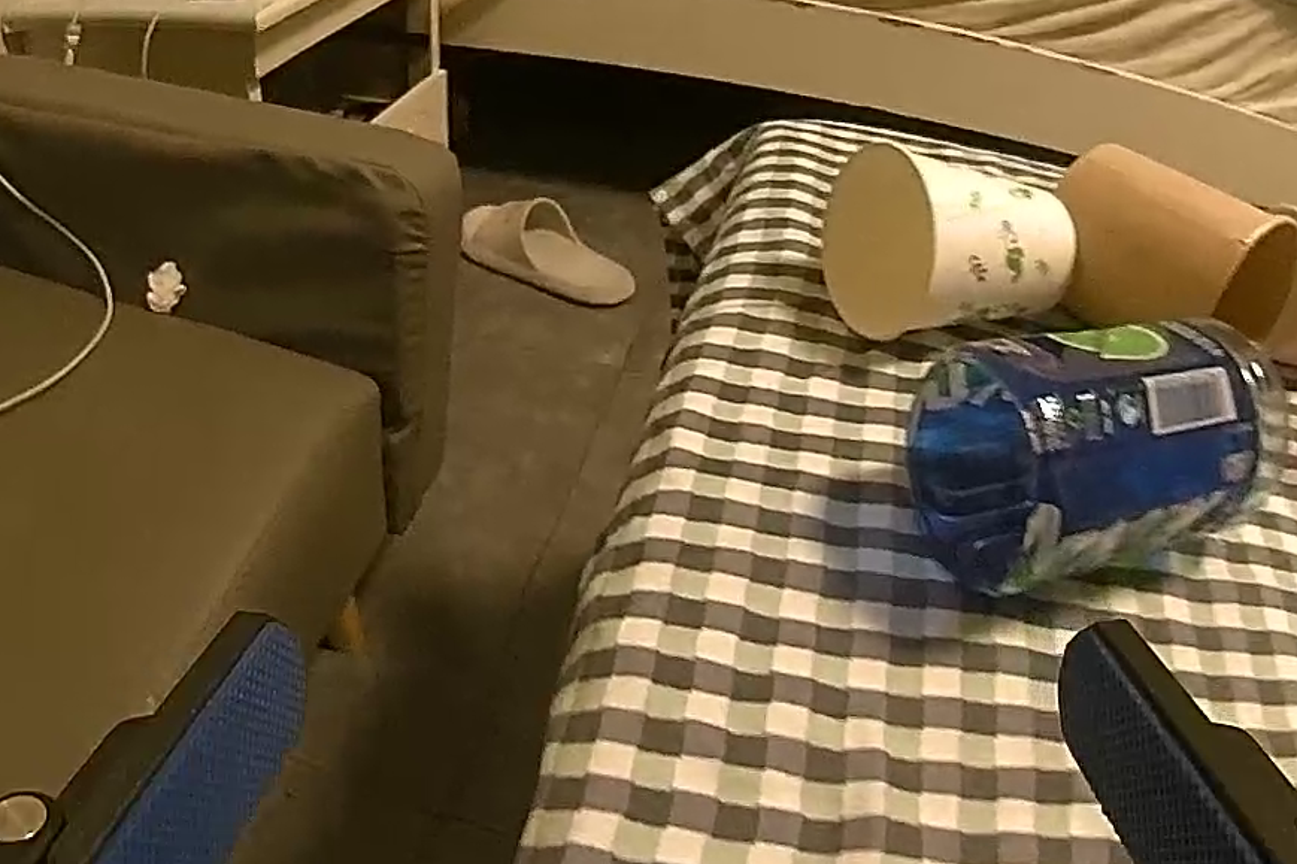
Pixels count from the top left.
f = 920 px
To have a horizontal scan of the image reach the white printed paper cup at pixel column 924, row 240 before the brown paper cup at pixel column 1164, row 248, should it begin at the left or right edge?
left
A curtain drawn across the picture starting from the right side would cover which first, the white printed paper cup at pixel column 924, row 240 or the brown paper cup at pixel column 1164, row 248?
the brown paper cup
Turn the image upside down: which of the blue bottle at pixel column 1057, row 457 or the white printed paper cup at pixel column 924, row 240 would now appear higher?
the blue bottle
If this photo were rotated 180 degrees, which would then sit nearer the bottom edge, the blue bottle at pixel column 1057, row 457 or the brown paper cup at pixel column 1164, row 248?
the brown paper cup
